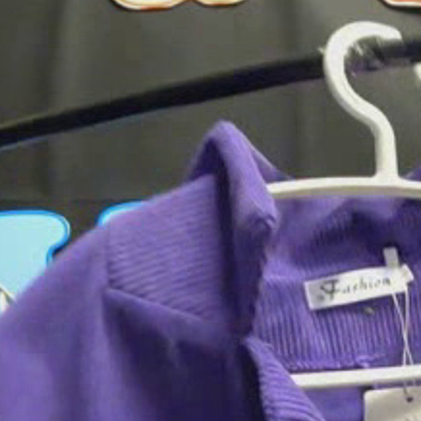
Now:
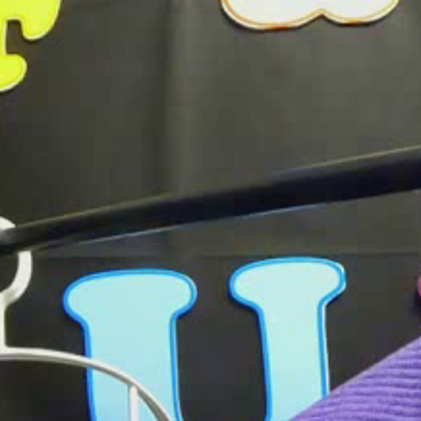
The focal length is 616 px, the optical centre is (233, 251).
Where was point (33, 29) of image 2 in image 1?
out of view
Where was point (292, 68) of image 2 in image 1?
[163, 43]
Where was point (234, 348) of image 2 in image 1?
hidden
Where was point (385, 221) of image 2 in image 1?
hidden
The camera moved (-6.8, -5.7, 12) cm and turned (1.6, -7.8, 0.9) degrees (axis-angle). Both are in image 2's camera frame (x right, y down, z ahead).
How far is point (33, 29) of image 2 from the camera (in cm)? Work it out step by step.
Match in image 1: out of view, so can't triangulate
Estimated depth ≈ 79.0 cm
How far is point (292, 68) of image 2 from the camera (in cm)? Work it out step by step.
Match in image 1: (163, 43)
Lens distortion: too large to triangulate
Estimated depth ≈ 73.4 cm
